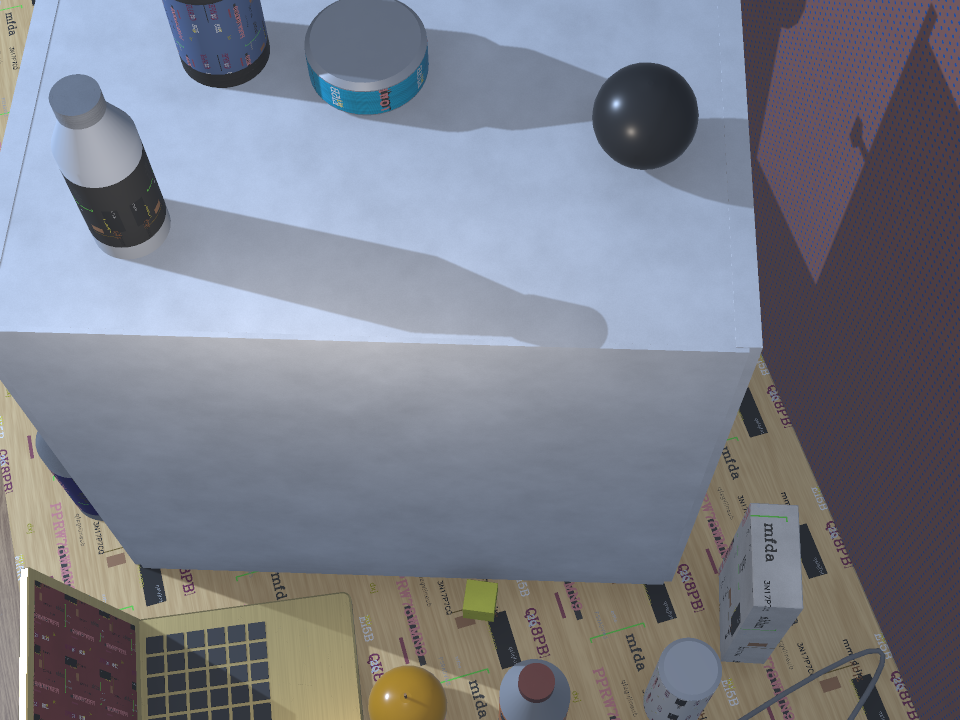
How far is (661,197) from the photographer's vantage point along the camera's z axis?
92.6cm

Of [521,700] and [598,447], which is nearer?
[598,447]

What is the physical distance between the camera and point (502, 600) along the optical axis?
130.4 cm

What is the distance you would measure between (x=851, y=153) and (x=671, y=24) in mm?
453

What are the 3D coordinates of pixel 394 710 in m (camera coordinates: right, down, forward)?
(-0.075, 0.306, 1.195)

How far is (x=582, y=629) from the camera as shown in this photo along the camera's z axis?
1.29 metres

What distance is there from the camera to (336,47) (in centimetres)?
94.1

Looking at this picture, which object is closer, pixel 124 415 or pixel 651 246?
pixel 651 246

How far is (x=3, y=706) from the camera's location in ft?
6.25

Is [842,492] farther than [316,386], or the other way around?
[842,492]

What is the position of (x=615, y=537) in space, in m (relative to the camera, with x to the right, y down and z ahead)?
(0.118, 0.155, 1.195)

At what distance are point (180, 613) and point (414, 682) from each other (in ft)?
0.82

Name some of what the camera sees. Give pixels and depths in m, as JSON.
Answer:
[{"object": "can", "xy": [682, 681], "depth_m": 1.134}]

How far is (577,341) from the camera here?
2.878ft

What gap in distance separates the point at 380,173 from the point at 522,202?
0.327 ft

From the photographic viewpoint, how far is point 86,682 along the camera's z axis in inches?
45.95

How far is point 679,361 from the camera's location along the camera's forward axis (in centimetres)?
88.8

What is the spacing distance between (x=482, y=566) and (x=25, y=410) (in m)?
0.46
